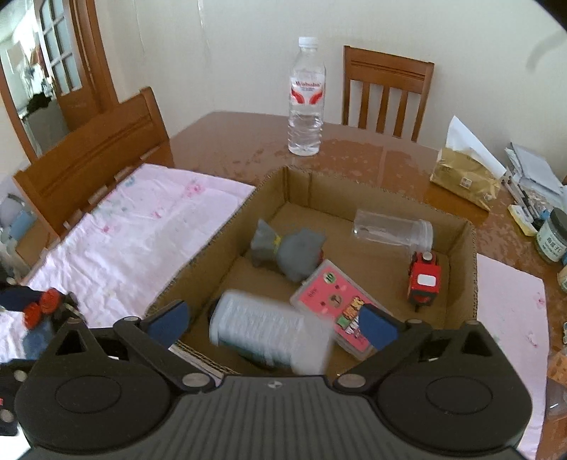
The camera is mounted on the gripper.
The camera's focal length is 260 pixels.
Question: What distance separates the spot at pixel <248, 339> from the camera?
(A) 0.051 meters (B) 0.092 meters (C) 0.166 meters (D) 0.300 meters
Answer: C

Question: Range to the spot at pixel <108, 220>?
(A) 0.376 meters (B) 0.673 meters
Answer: A

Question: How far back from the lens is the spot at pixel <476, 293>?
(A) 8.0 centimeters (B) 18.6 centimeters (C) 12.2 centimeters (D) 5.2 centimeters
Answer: B

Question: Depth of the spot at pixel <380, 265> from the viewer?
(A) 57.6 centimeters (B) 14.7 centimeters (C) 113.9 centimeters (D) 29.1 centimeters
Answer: D

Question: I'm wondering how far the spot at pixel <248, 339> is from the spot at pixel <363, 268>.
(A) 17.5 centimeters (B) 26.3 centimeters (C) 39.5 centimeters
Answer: A

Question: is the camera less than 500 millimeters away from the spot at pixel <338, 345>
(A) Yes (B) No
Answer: A

